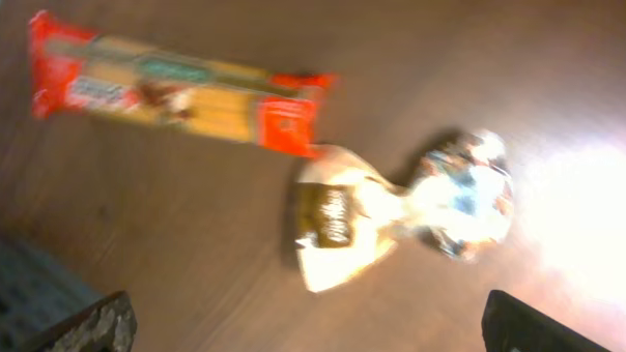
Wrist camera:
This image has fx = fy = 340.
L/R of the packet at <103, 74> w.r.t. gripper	Left
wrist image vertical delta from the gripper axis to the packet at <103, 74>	Up: 4 cm
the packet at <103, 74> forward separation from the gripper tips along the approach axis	27 cm
